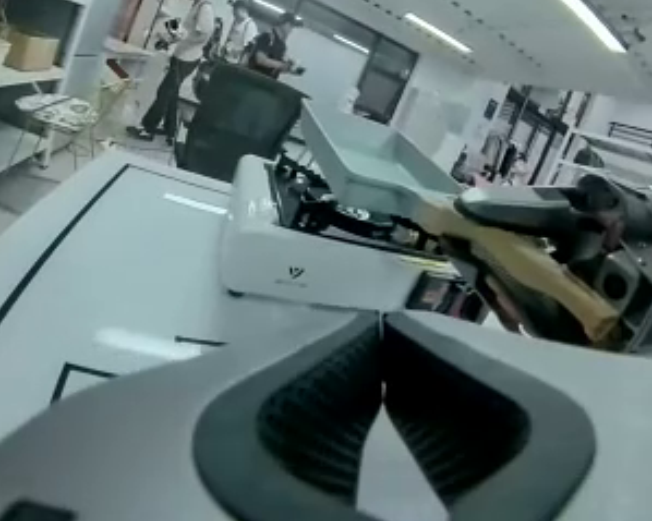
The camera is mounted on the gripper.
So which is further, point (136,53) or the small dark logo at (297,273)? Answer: point (136,53)
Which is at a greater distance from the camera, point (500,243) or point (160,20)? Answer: point (160,20)
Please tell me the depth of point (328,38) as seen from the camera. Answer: 12.3 feet
